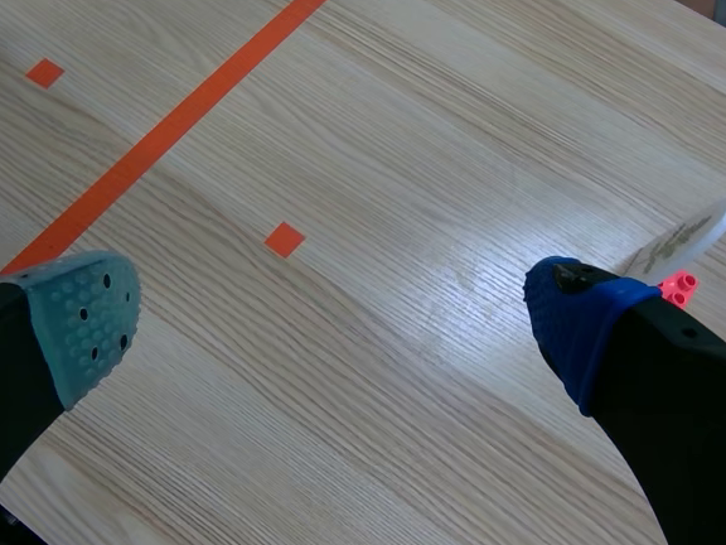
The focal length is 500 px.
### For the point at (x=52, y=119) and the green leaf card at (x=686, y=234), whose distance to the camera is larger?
The point at (x=52, y=119) lies farther out.

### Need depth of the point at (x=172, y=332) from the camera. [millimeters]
Around 305 mm.

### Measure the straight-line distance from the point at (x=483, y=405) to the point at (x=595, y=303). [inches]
It's about 9.1 in.

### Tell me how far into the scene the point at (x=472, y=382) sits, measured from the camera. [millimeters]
Looks like 307 mm.

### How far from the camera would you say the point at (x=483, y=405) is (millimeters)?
It's 303 mm away.

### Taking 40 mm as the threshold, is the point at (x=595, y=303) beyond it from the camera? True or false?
True.

